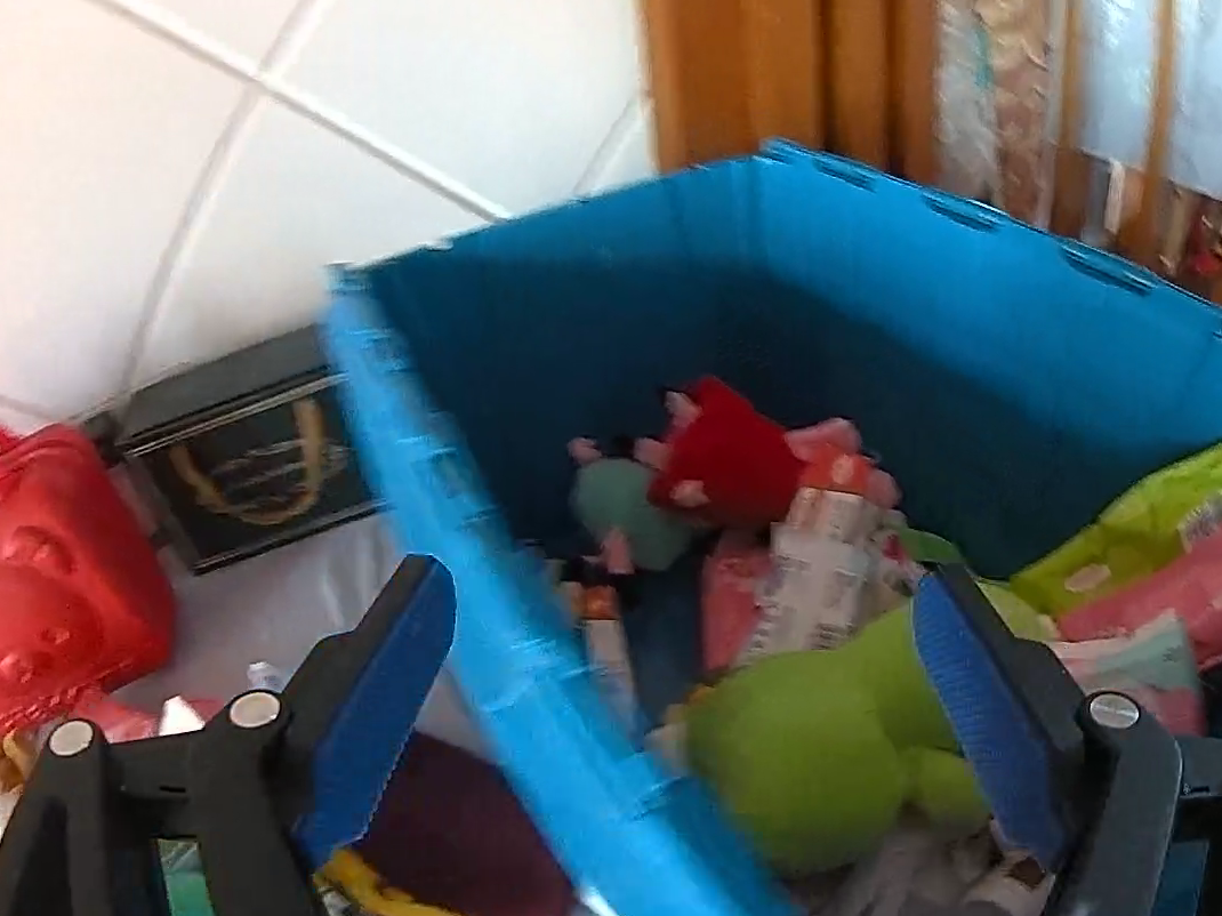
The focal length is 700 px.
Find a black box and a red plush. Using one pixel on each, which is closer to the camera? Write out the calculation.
Black box: at (239, 444), depth ≈ 55.3 cm
Red plush: at (728, 465), depth ≈ 49.3 cm
Depths: 49.3 < 55.3
Closer: red plush
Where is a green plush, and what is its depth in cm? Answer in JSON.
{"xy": [817, 748], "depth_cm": 27.8}
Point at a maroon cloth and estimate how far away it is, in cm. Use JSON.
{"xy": [455, 842], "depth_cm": 34.7}
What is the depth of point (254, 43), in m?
0.54
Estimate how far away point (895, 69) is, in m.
0.91
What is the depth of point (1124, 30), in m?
1.04
